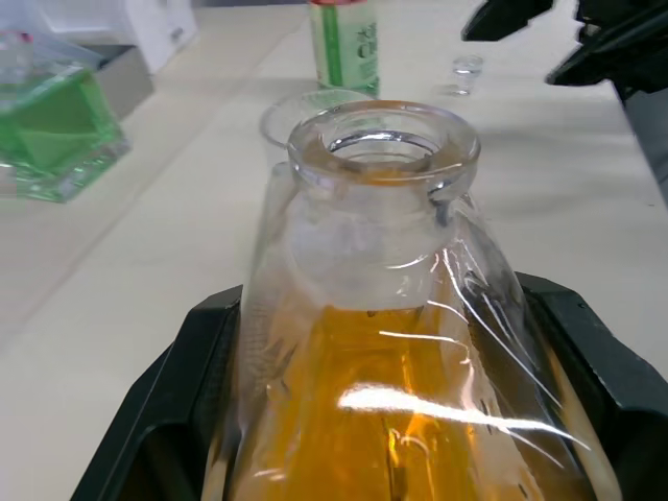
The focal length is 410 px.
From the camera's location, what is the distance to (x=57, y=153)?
33.3 centimetres

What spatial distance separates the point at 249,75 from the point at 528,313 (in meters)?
0.491

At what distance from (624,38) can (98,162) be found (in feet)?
1.257

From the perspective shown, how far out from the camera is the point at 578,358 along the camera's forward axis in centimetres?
6.1

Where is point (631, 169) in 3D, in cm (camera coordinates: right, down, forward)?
(22.1, -5.8, 29.9)

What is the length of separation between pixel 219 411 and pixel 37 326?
0.254 metres

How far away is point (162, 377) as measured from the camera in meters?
0.060

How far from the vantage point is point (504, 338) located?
0.067m

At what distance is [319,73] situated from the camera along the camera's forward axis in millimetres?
396

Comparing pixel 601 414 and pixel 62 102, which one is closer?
pixel 601 414

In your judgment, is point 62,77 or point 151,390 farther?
point 62,77

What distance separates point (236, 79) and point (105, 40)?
0.167m

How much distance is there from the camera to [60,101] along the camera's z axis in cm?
33.1

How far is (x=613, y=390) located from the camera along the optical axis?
5.5cm

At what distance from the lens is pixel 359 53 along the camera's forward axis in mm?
370

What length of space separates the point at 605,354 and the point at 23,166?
39.3 cm

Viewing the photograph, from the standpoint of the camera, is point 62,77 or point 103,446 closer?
point 103,446

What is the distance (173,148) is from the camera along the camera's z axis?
0.390 meters

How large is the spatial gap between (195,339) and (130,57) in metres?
0.476

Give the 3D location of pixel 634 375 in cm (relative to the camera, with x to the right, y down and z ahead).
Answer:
(4.3, 1.8, 5.7)

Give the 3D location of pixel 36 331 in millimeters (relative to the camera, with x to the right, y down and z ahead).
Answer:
(-181, 51, 250)
